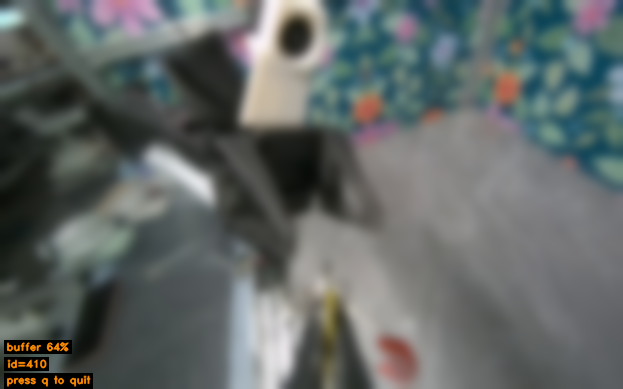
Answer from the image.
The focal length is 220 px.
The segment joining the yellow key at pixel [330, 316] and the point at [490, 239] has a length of 19.7 inches.
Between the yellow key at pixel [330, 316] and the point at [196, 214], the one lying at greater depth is the point at [196, 214].
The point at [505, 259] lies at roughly 16.4 inches from the camera.
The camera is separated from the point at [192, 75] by 7.3 inches.
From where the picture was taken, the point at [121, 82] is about 20.1 inches away.
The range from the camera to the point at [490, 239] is 17.6 inches.
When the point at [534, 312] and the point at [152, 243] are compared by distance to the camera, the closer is the point at [534, 312].
